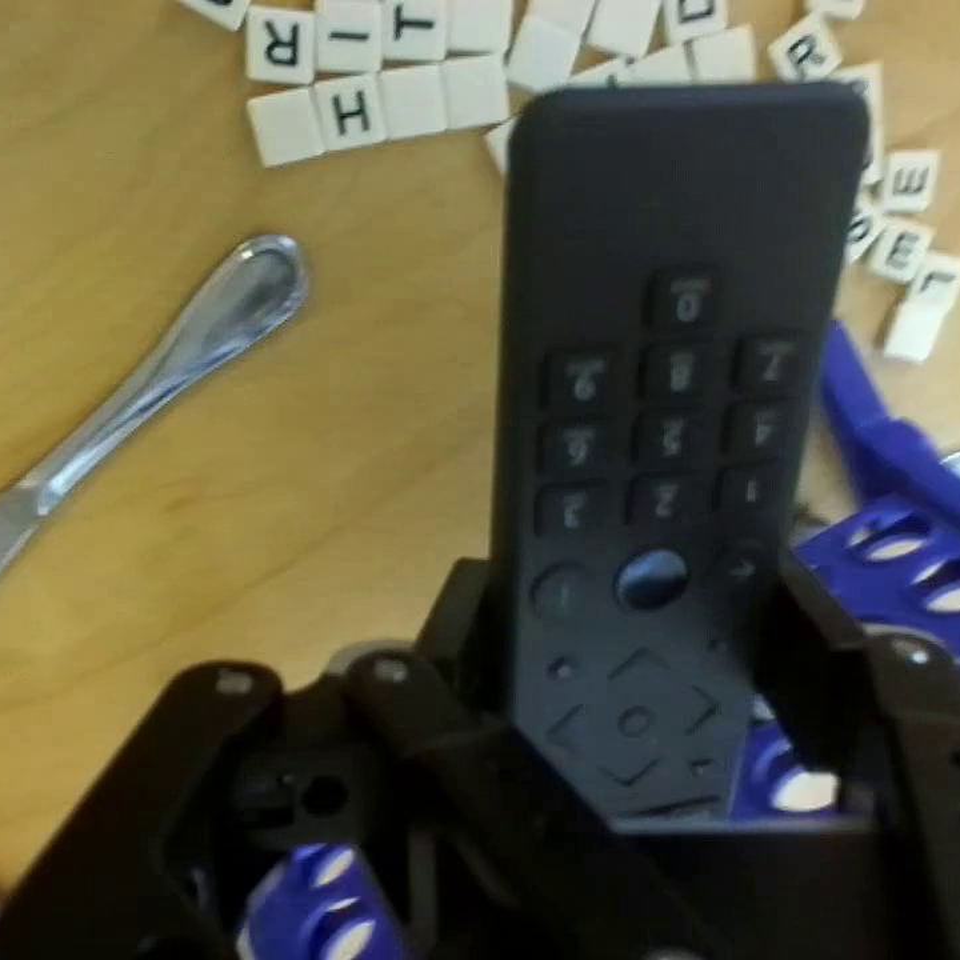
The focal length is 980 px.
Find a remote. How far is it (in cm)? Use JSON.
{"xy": [684, 226], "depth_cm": 11.8}
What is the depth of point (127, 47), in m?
0.28
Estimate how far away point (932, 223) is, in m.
0.35
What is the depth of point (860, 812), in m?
0.11
